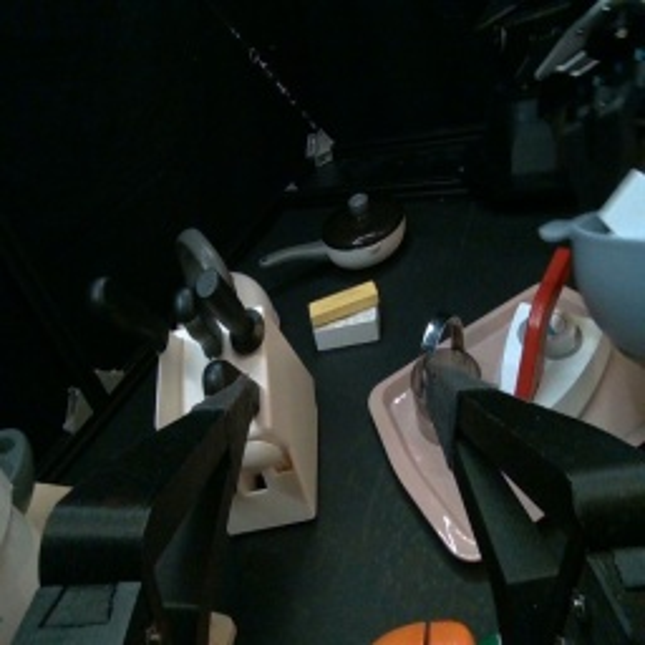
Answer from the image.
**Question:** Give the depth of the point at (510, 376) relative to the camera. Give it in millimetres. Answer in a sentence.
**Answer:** The point at (510, 376) appears at a camera distance of 277 millimetres.

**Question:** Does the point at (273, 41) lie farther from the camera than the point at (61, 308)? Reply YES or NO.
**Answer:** YES

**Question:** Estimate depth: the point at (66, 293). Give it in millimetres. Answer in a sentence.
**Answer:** The z-distance from the camera to the point at (66, 293) is 403 millimetres.

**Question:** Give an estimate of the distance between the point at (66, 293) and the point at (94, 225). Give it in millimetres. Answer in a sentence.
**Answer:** Between the point at (66, 293) and the point at (94, 225), the distance is 62 millimetres.

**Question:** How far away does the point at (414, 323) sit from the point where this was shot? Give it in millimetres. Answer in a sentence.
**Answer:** As far as I can tell, the point at (414, 323) is 387 millimetres from the camera.

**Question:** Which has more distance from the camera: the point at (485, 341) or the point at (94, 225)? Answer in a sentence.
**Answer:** When the point at (94, 225) and the point at (485, 341) are compared by camera distance, the farther is the point at (94, 225).

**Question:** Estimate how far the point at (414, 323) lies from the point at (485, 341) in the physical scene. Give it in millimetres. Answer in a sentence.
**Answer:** A straight line from the point at (485, 341) to the point at (414, 323) would be 69 millimetres long.

